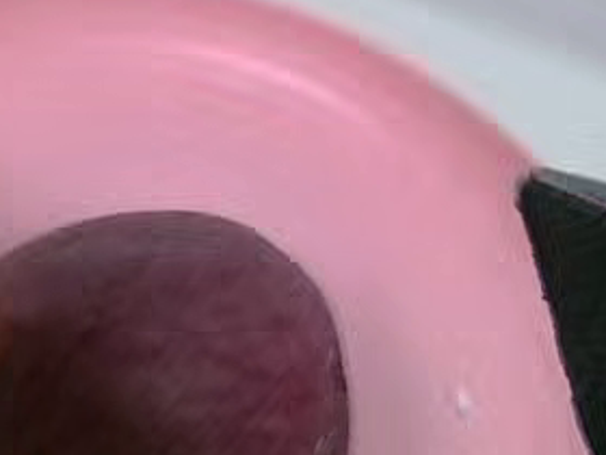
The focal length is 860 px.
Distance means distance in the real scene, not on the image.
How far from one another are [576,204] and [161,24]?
167mm

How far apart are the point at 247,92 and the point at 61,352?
141mm

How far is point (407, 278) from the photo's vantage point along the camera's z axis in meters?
0.209

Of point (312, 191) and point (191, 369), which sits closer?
point (191, 369)

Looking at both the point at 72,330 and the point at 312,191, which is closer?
the point at 72,330

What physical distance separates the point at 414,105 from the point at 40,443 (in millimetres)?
165

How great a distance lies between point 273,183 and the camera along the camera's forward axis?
0.710 feet

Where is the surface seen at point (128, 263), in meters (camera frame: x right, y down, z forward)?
(-0.024, 0.005, 0.118)

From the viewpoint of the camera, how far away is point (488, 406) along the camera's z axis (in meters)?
0.187

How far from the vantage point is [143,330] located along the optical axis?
112mm

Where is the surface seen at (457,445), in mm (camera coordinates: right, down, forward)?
(29, 42, 177)

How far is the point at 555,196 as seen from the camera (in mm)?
99

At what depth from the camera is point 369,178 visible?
23.1cm

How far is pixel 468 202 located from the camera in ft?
0.761

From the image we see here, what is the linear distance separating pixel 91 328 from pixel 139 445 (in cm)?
1.6

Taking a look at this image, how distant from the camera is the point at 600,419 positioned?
0.308 feet

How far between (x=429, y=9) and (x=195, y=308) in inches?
9.41

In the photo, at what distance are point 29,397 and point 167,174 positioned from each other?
0.335 feet

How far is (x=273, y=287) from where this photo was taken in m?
0.127

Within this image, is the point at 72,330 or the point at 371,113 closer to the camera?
the point at 72,330

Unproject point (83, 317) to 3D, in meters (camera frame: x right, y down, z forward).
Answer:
(-0.029, 0.012, 0.111)
